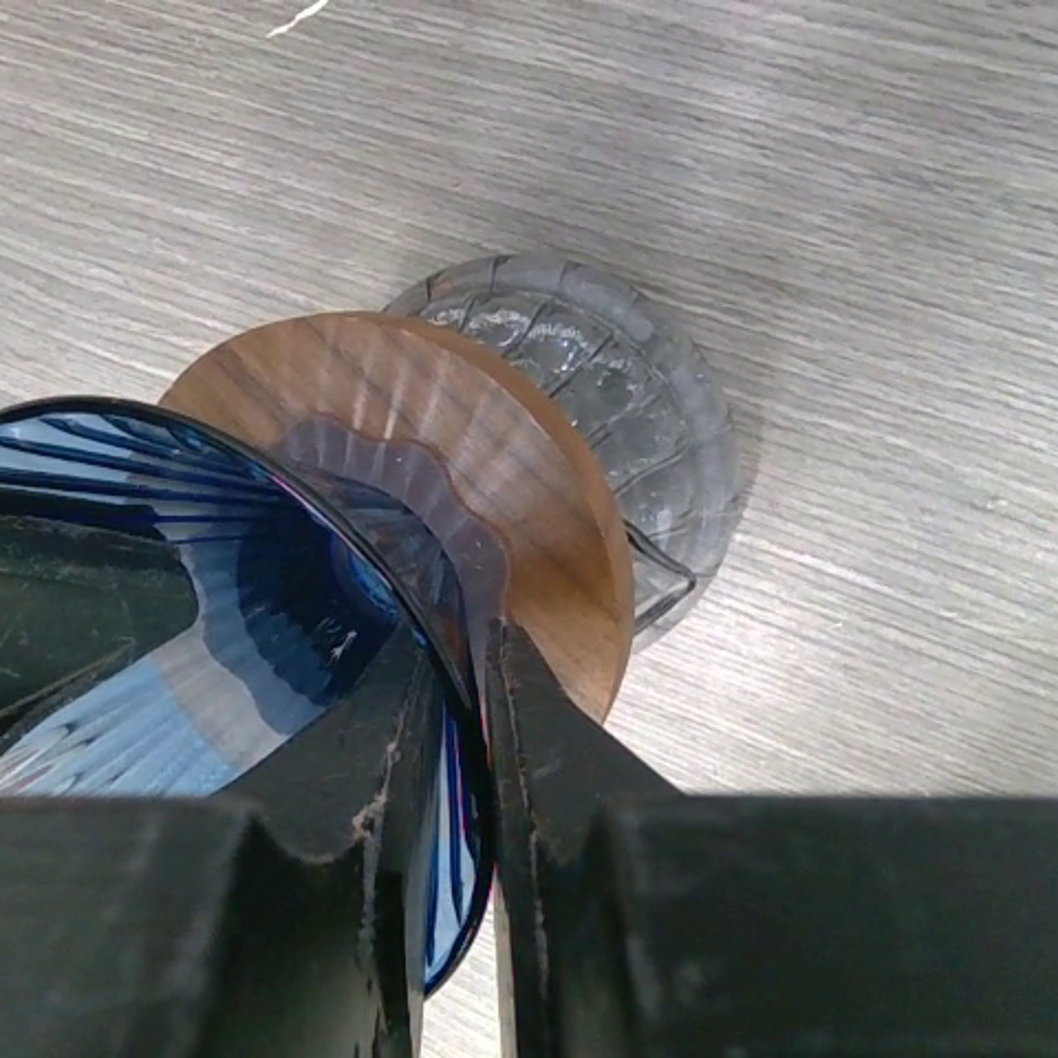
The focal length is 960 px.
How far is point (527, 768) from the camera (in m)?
0.088
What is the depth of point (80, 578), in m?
0.134
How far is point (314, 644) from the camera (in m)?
0.180
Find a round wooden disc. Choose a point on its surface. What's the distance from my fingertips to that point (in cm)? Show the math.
Where the fingertips would meet: at (461, 640), depth ≈ 14.9 cm
Round wooden disc: at (389, 375), depth ≈ 15.4 cm
Ahead = object depth − fingertip depth = 15.4 − 14.9 = 0.5 cm
Right of the fingertips ≈ -1.2 cm
Down from the fingertips ≈ -4.2 cm
Straight-line distance = √(ahead² + right² + down²) = √(0.5² + (-1.2)² + (-4.2)²) = 4.4 cm
